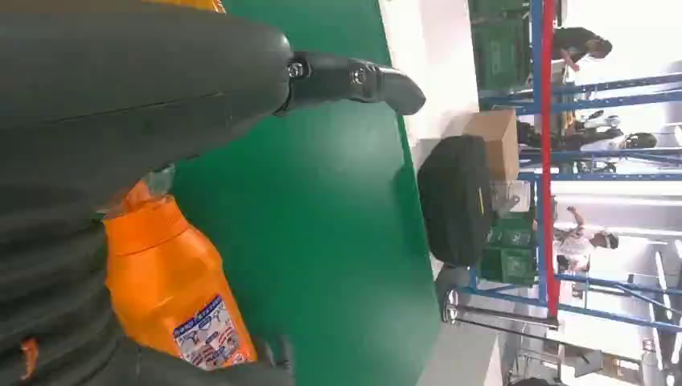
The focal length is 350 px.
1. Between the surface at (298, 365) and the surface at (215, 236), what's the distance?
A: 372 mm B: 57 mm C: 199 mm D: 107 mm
C: 199 mm
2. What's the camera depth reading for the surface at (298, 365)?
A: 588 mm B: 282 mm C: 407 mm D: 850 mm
C: 407 mm
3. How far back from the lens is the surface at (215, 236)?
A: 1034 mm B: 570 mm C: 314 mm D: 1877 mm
C: 314 mm
